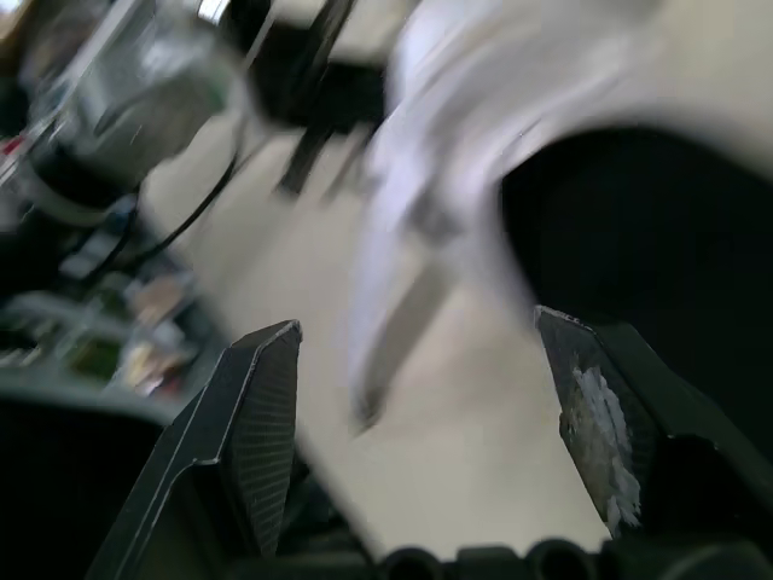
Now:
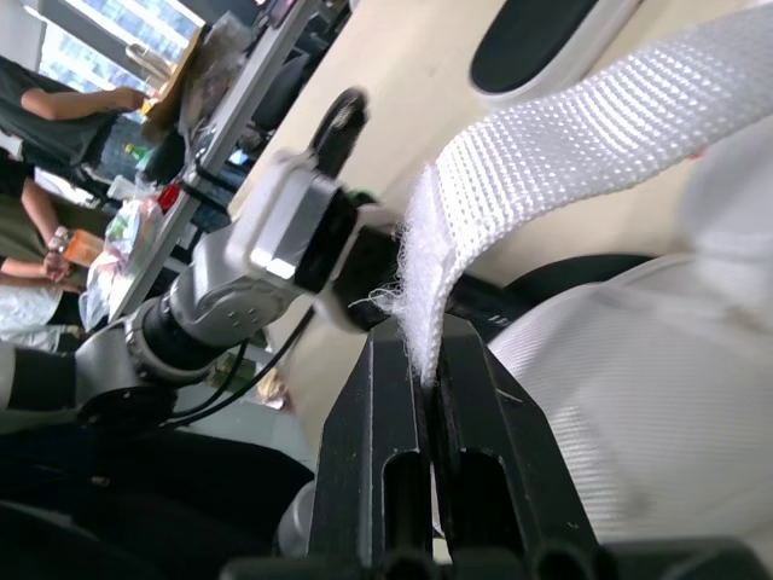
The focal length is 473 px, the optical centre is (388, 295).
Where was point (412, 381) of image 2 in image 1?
on the gripper
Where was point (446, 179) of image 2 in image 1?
moved
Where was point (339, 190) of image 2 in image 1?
out of view
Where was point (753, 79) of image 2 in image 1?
out of view
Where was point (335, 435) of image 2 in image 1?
on the gripper
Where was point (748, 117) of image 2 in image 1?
out of view
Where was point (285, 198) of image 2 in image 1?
out of view
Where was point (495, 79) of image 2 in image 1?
out of view
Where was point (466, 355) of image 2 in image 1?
on the gripper
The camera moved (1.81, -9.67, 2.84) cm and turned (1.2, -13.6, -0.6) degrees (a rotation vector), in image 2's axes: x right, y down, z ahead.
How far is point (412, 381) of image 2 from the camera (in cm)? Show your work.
Same point in image 1: it moves with the camera, so can't triangulate
Depth ≈ 7.0 cm
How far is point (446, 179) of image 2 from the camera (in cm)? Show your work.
Same point in image 1: it moved, so can't triangulate
Depth ≈ 8.1 cm
